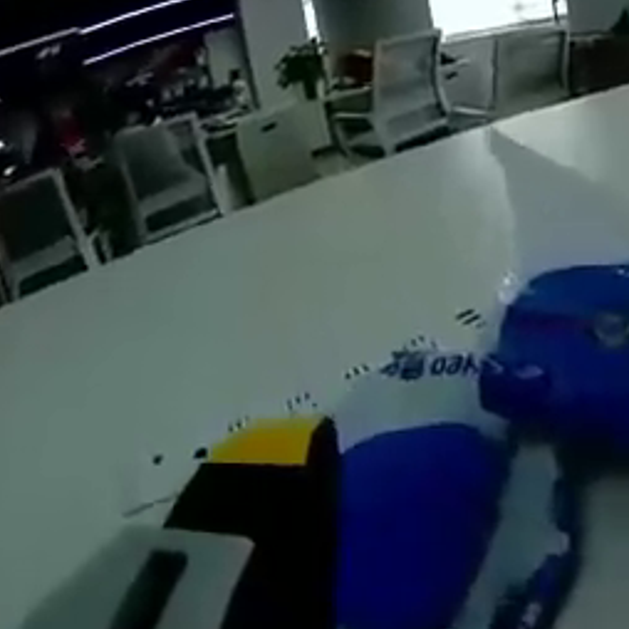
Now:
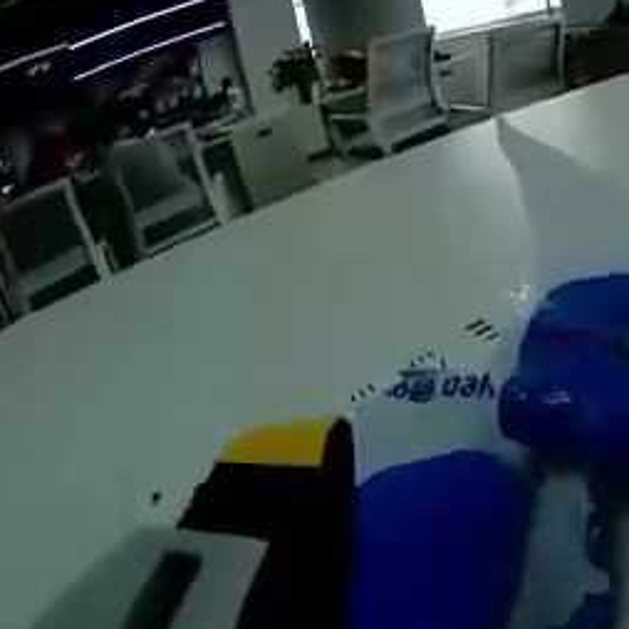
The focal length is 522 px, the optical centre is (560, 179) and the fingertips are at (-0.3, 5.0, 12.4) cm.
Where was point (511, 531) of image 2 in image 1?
[484, 495]
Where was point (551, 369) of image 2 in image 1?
[529, 349]
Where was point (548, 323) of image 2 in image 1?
[529, 308]
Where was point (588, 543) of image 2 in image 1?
[552, 507]
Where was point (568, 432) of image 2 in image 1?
[540, 404]
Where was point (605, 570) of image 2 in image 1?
[567, 532]
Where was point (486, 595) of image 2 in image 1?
[459, 548]
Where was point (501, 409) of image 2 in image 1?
[481, 384]
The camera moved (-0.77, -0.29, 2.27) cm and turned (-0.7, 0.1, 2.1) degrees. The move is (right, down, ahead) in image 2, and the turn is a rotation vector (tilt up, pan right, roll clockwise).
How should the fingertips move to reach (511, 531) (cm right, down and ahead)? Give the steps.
Same point in image 1: (484, 495)
Lens distortion: too large to triangulate
Depth by eye ~ 15.7 cm
Right of the camera ~ -1.8 cm
Down from the camera ~ 12.7 cm
From the fingertips = (right, down, depth) - fingertips = (-1.8, 12.7, 15.7) - (-0.3, 5.0, 12.4) = (-1.5, 7.7, 3.3) cm
Between the fingers? no
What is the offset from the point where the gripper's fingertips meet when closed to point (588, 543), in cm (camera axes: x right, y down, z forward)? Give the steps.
Same point in image 1: (552, 507)
Lens distortion: too large to triangulate
Depth by eye ~ 15.0 cm
Right of the camera ~ 1.0 cm
Down from the camera ~ 12.7 cm
From the fingertips = (right, down, depth) - fingertips = (1.0, 12.7, 15.0) - (-0.3, 5.0, 12.4) = (1.3, 7.7, 2.6) cm
Between the fingers? no
